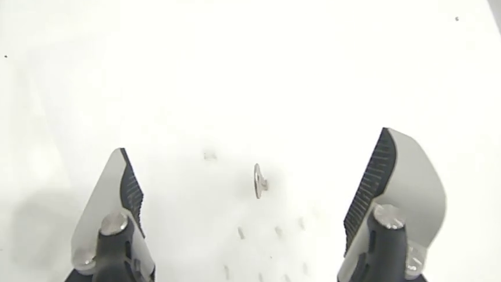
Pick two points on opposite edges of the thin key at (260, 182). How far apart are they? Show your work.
True size ≈ 1.9 cm
Edge pixels: (259, 165), (261, 195)
Apparent size = √((261 − 259)² + (195 − 165)²) = 30 px
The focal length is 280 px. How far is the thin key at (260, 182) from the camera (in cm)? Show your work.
Distance from the camera = focal length × true size / apparent size = 280 × 1.9 / 30 = 17.7 cm
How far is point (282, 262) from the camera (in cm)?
17.4
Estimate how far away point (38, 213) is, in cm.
14.5
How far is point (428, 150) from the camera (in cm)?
22.6
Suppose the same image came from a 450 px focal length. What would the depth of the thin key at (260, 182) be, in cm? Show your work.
Distance from the camera = focal length × true size / apparent size = 450 × 1.9 / 30 = 28.5 cm
